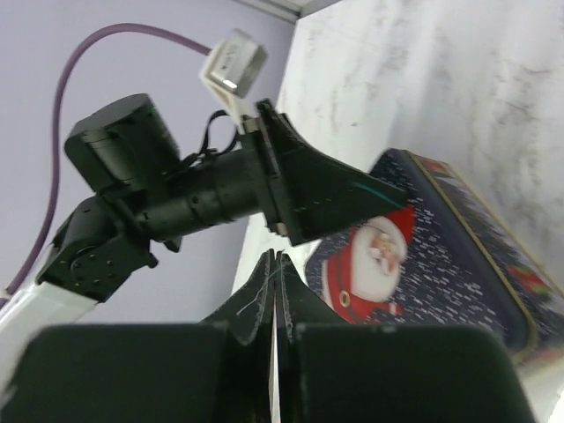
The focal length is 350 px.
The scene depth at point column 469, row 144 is 276 millimetres.
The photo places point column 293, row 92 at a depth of 614 millimetres.
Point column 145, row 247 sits 283 millimetres from the camera.
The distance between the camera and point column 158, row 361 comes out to 32 millimetres.
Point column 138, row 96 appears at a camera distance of 253 millimetres.
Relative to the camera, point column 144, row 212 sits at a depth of 274 millimetres.
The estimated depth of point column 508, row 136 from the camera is 249 millimetres.
